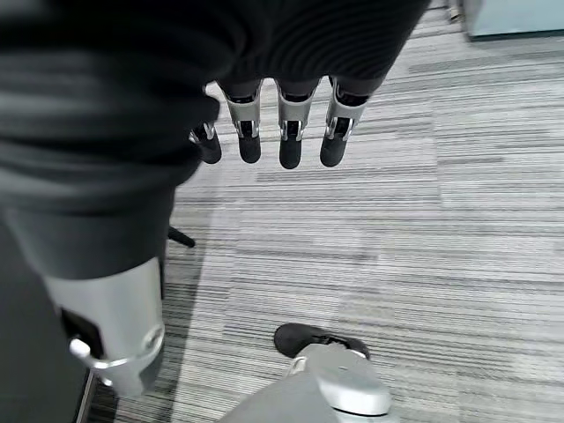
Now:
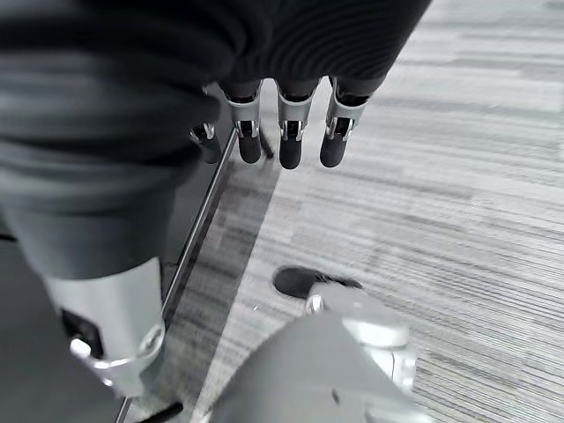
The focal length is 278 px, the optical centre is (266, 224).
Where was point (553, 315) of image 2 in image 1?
[457, 358]
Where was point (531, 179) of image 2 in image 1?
[406, 231]
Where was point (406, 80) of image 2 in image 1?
hidden
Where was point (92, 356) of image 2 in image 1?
on the gripper
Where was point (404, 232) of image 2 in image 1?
[314, 302]
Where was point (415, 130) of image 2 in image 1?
[304, 204]
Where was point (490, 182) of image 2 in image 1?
[374, 241]
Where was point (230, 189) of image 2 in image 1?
hidden
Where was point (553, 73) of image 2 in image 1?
[403, 134]
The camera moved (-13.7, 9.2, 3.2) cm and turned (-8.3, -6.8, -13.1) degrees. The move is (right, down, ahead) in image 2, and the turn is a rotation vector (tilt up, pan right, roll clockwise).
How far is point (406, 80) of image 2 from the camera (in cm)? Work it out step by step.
In image 1: hidden, so can't triangulate
Depth by eye ≈ 65.4 cm
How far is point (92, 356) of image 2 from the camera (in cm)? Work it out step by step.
In image 1: it moves with the camera, so can't triangulate
Depth by eye ≈ 7.1 cm
